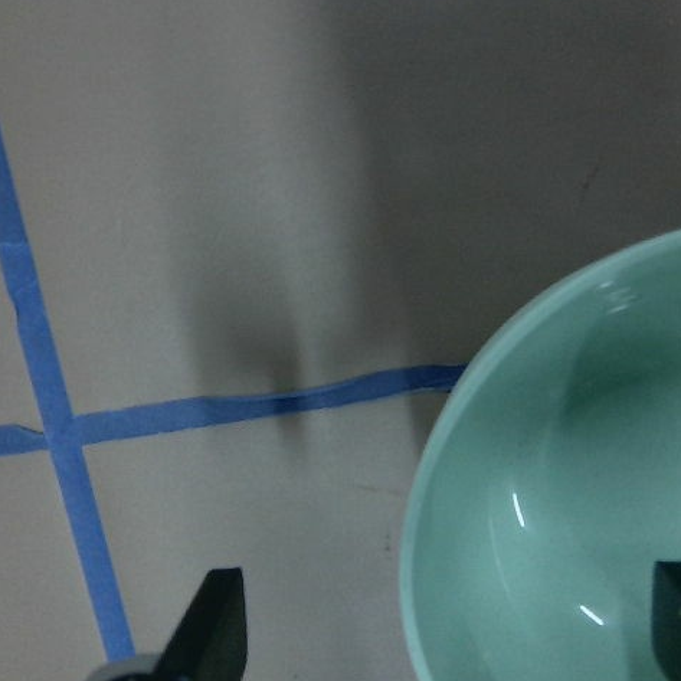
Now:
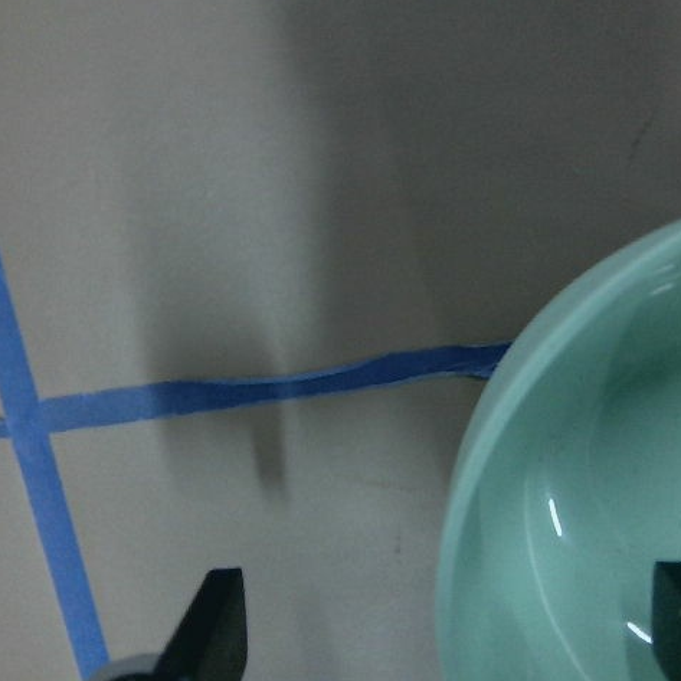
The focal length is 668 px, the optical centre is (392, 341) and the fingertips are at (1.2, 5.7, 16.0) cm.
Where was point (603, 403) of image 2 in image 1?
[560, 413]
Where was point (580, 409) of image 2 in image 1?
[540, 418]
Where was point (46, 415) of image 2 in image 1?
[79, 429]
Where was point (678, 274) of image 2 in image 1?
[621, 299]
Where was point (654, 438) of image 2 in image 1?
[607, 443]
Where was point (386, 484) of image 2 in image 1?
[376, 488]
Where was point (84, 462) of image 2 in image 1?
[112, 471]
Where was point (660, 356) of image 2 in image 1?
[610, 371]
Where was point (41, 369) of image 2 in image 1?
[75, 389]
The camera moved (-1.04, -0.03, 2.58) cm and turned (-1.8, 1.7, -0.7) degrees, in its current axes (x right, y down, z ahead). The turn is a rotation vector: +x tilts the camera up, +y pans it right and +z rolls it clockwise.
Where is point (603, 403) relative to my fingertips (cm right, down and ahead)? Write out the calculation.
Match in image 1: (560, 413)
Lens distortion: small
Corrected for the turn = (560, 413) rotated by (1.8, -1.7, 0.7) degrees = (538, 393)
Shift in x = 538 - 603 = -65 px
Pixels from centre = 538 - 392 = 146 px
Depth = (focal length * move right - pixels from centre * move ahead) / shift = (668 * (-1.04) - 146 * 2.58) / (-65) = (-694.72 - 376.68) / (-65) = -1071.4 / (-65) = 16.5 cm
Right of the camera = (x - centre x) * depth / focal length = (603 - 392) * 16.5 / 668 = 5.2 cm
Down from the camera = (y - centre y) * depth / focal length = (403 - 341) * 16.5 / 668 = 1.5 cm
Offset = (right, down, depth) - fingertips = (5.2, 1.5, 16.5) - (1.2, 5.7, 16.0) = (4.0, -4.2, 0.5) cm
Would closing now pinch that exact spot? no
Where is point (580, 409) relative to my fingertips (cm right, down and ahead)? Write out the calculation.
Match in image 1: (540, 418)
Lens distortion: small
Corrected for the turn = (540, 418) rotated by (1.8, -1.7, 0.7) degrees = (518, 398)
Shift in x = 518 - 580 = -62 px
Pixels from centre = 518 - 392 = 126 px
Depth = (focal length * move right - pixels from centre * move ahead) / shift = (668 * (-1.04) - 126 * 2.58) / (-62) = (-694.72 - 325.08) / (-62) = -1019.8 / (-62) = 16.4 cm
Right of the camera = (x - centre x) * depth / focal length = (580 - 392) * 16.4 / 668 = 4.6 cm
Down from the camera = (y - centre y) * depth / focal length = (409 - 341) * 16.4 / 668 = 1.7 cm
Offset = (right, down, depth) - fingertips = (4.6, 1.7, 16.4) - (1.2, 5.7, 16.0) = (3.4, -4.0, 0.4) cm
Would closing now pinch that exact spot? no
